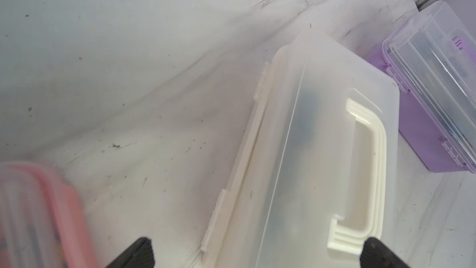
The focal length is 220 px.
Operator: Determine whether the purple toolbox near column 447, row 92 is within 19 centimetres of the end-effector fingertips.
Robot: no
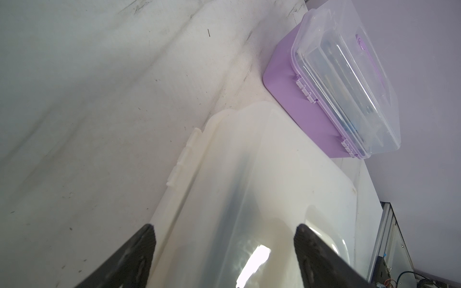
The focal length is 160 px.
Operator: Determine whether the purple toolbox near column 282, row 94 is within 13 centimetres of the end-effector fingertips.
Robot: no
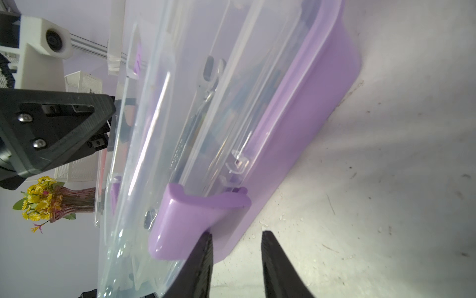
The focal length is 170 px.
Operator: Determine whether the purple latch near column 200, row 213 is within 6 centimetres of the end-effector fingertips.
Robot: yes
